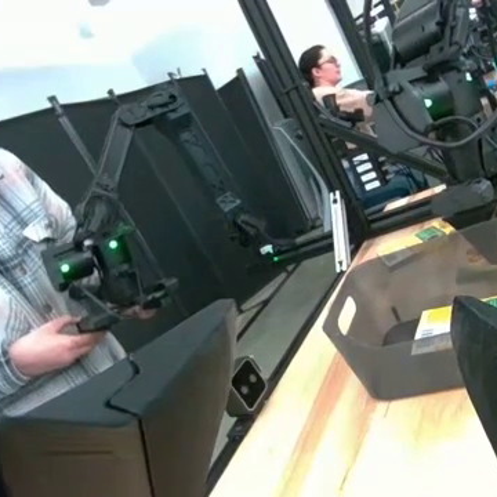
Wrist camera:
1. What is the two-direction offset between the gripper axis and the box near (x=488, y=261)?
6 inches right, then 4 inches down
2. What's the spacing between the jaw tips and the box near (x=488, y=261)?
approx. 14 inches
